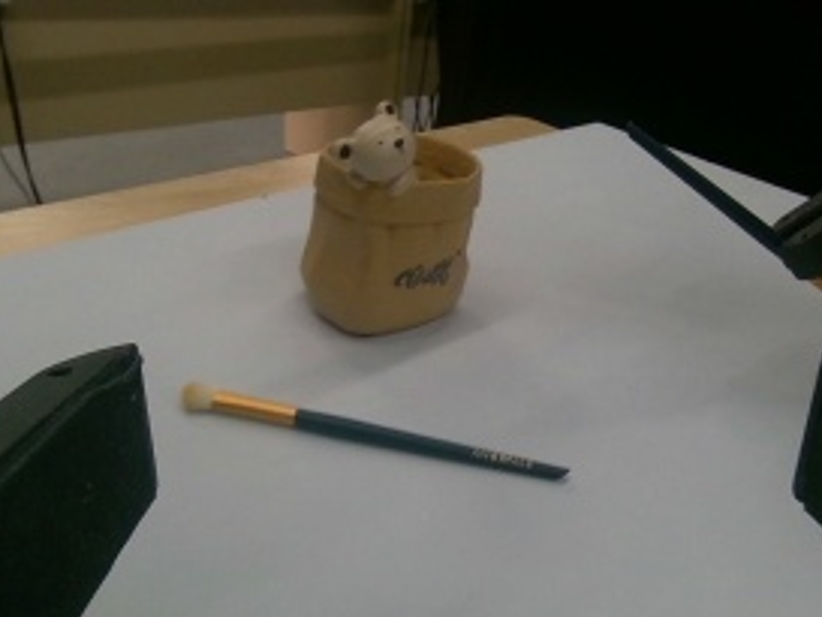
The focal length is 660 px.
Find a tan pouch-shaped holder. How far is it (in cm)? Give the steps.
Location: (386, 248)
Edge pixels: (310, 222), (465, 246)
Size in the image = sqrt((465 - 310)**2 + (246 - 222)**2) = 157 px
Actual size ~ 7.4 cm
Distance = focal length * actual size / size in the image = 660 * 7.4 / 157 = 31.1 cm
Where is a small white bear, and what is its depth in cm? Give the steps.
Location: (377, 151)
Edge pixels: (361, 127), (403, 190)
Size in the image = sqrt((403 - 361)**2 + (190 - 127)**2) = 76 px
Actual size ~ 3.0 cm
Distance = focal length * actual size / size in the image = 660 * 3.0 / 76 = 26.1 cm
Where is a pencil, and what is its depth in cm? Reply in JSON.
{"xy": [206, 398], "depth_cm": 26.3}
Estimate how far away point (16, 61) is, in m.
1.30
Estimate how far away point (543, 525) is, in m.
0.24
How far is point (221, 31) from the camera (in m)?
1.54
